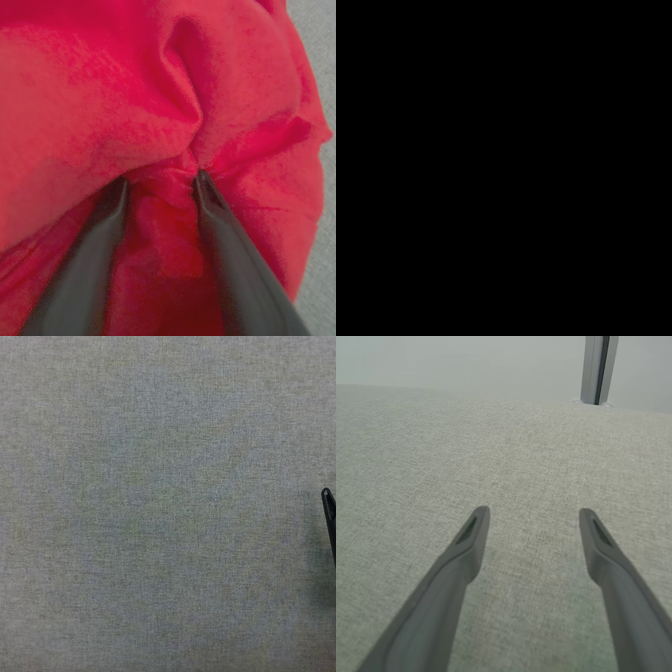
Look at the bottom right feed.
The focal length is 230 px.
> Does pixel x=369, y=585 lie beyond 20 centimeters of the camera? Answer yes or no.
no
> I'd like the distance from the camera to pixel x=587, y=618. Use a full sentence.
The camera sees pixel x=587, y=618 at a depth of 9.9 centimeters.
> How far is pixel x=424, y=446 from where the picture was taken? Use a full sentence.
From the viewpoint of this photo, pixel x=424, y=446 is 21.6 centimeters away.
> Which has the lower depth value, the grey post at pixel x=598, y=368 or pixel x=377, y=608? Use a full sentence.
Between the grey post at pixel x=598, y=368 and pixel x=377, y=608, the one that comes first in depth is pixel x=377, y=608.
